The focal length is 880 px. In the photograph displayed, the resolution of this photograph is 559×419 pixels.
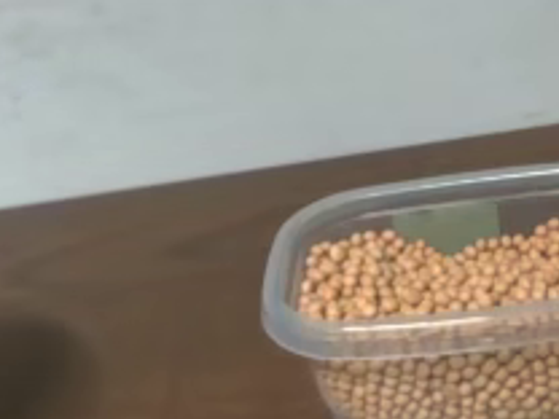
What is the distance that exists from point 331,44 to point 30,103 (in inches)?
8.15

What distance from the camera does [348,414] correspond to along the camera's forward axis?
33.6 centimetres

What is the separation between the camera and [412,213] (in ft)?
1.264

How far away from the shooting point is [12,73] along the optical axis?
614mm

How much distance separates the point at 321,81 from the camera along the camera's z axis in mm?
601

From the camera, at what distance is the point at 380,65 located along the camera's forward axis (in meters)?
0.592

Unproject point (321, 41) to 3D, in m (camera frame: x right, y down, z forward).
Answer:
(0.030, -0.110, 0.589)

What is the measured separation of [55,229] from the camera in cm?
62.7

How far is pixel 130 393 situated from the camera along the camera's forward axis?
430 millimetres

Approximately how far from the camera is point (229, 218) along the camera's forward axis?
582 mm

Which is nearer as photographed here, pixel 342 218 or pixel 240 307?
pixel 342 218

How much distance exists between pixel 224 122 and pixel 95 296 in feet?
0.522

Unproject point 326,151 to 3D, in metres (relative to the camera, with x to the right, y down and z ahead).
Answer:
(0.035, -0.040, 0.623)

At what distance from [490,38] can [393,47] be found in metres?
0.065

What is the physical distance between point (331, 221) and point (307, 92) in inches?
9.11

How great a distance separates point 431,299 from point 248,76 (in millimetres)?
310

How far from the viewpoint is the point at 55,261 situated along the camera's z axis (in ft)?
1.912

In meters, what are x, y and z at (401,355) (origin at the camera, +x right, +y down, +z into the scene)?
(0.043, 0.051, 0.301)

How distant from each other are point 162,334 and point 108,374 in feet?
0.122
